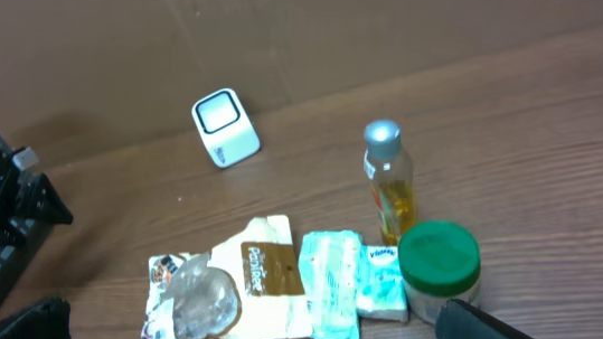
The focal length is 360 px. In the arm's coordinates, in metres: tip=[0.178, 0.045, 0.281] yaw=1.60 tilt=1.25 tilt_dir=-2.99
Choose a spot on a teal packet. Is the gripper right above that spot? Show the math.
Teal packet: at (330, 252)
Going straight down, the gripper lands: below the image
Offset right in the image ≈ -0.020 m
Offset up in the image ≈ 0.197 m
Image right, in the arm's axes = (cos(yaw), sin(yaw)) = (cos(1.60), sin(1.60)) = (-0.029, 1.000)
Image up, in the arm's axes = (-sin(yaw), cos(yaw)) = (-1.000, -0.029)
Move = offset right × image right + offset up × image up = -0.020 × (-0.029, 1.000) + 0.197 × (-1.000, -0.029) = (-0.196, -0.026) m
Target = tip + move = (0.178, 0.045) + (-0.196, -0.026) = (-0.018, 0.019) m
Distance to move = √((-0.196)² + (-0.026)²) = 0.198 m
Lined up (within 0.02 m)? 0.198 ≥ 0.02, so no
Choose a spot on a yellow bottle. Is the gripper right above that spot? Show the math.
Yellow bottle: at (387, 160)
Going straight down, the gripper lands: below the image
Offset right in the image ≈ 0.060 m
Offset up in the image ≈ 0.207 m
Image right, in the arm's axes = (cos(yaw), sin(yaw)) = (cos(1.60), sin(1.60)) = (-0.029, 1.000)
Image up, in the arm's axes = (-sin(yaw), cos(yaw)) = (-1.000, -0.029)
Move = offset right × image right + offset up × image up = 0.060 × (-0.029, 1.000) + 0.207 × (-1.000, -0.029) = (-0.209, 0.054) m
Target = tip + move = (0.178, 0.045) + (-0.209, 0.054) = (-0.031, 0.099) m
Distance to move = √((-0.209)² + 0.054²) = 0.216 m
Lined up (within 0.02 m)? 0.216 ≥ 0.02, so no
